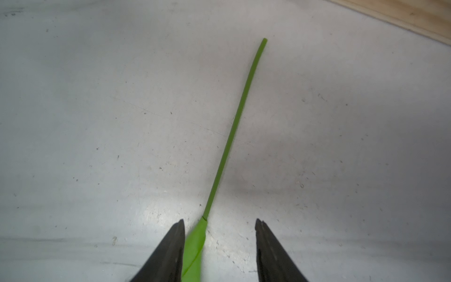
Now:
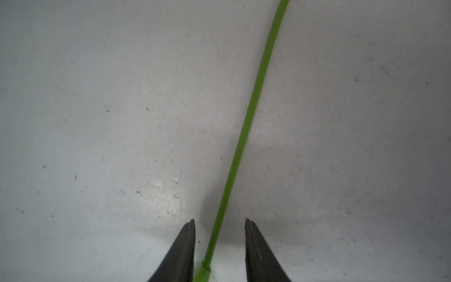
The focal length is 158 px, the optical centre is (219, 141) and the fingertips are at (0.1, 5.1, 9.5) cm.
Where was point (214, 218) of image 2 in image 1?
[211, 188]
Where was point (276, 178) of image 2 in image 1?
[253, 161]
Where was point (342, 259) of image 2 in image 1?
[299, 219]
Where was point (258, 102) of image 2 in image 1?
[242, 112]
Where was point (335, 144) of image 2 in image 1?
[291, 140]
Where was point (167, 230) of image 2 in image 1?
[178, 196]
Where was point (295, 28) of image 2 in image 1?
[265, 68]
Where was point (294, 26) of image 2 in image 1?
[265, 67]
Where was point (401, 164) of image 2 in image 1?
[334, 155]
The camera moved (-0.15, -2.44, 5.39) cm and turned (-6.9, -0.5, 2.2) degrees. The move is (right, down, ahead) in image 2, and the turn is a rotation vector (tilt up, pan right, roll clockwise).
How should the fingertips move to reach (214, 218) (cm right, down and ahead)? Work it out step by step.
Same point in image 1: (211, 188)
Lens distortion: small
Corrected for the turn = (211, 188) rotated by (6.9, 0.5, -2.2) degrees = (214, 168)
Shift in y = 168 − 218 = -50 px
Pixels from centre = 168 − 141 = 27 px
Depth = (focal length × move down − pixels from centre × move ahead) / shift = (158 × (-2.44) − 27 × 5.39) / (-50) = (-385.52 − 145.53) / (-50) = -531.05 / (-50) = 10.6 cm
Right of the camera ≈ -0.3 cm
Down from the camera ≈ 4.9 cm
From the fingertips = (right, down, depth) − fingertips = (-0.3, 4.9, 10.6) − (0.1, 5.1, 9.5) = (-0.4, -0.2, 1.1) cm
Between the fingers? maybe
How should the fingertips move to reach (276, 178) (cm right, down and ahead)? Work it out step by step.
Same point in image 1: (253, 161)
Lens distortion: small
Corrected for the turn = (253, 161) rotated by (6.9, 0.5, -2.2) degrees = (255, 141)
Shift in y = 141 − 178 = -37 px
Pixels from centre = 141 − 141 = 0 px
Depth = (focal length × move down − pixels from centre × move ahead) / shift = (158 × (-2.44) − 0 × 5.39) / (-37) = (-385.52 − 0) / (-37) = -385.52 / (-37) = 10.4 cm
Right of the camera = (x − centre x) × depth / focal length = (276 − 219) × 10.4 / 158 = 3.8 cm
Down from the camera = (y − centre y) × depth / focal length = (178 − 141) × 10.4 / 158 = 2.4 cm
From the fingertips = (right, down, depth) − fingertips = (3.8, 2.4, 10.4) − (0.1, 5.1, 9.5) = (3.7, -2.7, 0.9) cm
Between the fingers? no
